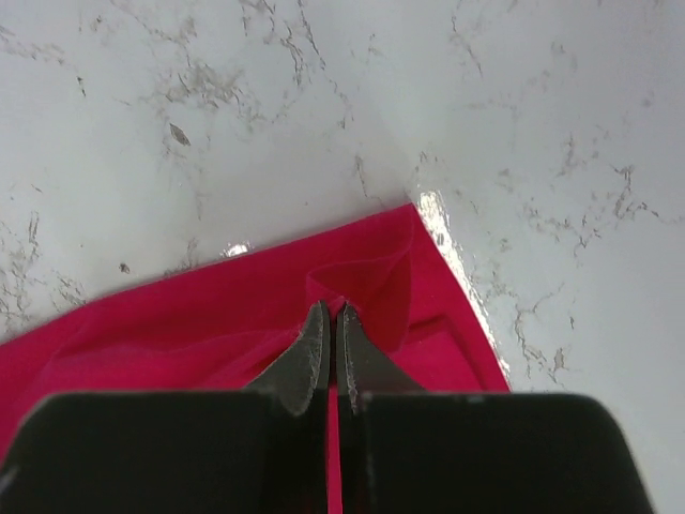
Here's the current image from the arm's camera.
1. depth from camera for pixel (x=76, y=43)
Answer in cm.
The camera is 20.5 cm from pixel (x=76, y=43).
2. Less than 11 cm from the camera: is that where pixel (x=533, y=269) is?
no
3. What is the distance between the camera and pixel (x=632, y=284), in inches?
Somewhere near 8.1 in.
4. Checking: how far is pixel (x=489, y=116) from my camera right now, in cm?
19.4 cm.
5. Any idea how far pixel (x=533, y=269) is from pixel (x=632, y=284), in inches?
They're about 1.9 in apart.
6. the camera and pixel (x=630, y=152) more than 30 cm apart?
no
